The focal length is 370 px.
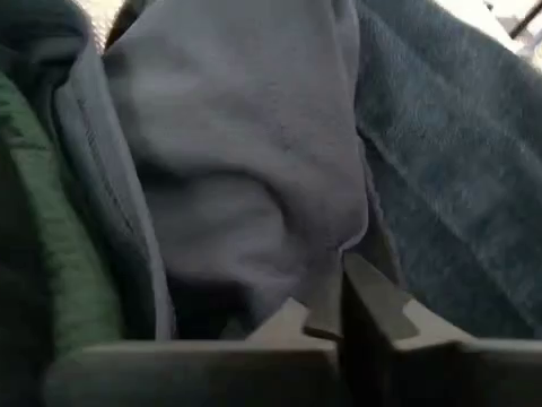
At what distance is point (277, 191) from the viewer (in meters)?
0.14

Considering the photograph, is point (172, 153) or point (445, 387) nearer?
point (445, 387)

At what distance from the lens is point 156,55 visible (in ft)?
0.48

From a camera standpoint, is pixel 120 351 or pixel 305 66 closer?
pixel 120 351

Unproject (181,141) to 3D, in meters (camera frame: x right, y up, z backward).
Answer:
(-0.032, 0.023, -0.137)

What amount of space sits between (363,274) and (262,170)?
6.5 cm

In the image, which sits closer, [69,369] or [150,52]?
[69,369]

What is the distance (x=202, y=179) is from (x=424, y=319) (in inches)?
3.79

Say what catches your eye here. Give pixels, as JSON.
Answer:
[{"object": "charcoal garment", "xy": [335, 262]}]

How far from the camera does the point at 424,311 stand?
0.219ft

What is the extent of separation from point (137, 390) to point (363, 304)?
0.05m

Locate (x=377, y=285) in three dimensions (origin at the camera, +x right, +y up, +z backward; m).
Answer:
(0.024, -0.018, -0.079)

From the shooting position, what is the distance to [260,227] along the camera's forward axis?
0.445ft

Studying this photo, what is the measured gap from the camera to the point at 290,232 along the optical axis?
14.0 centimetres

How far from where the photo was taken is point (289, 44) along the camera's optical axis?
144 millimetres

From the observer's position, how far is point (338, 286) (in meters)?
0.08

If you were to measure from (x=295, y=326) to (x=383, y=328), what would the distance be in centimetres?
1.5

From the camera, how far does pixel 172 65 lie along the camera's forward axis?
0.15m
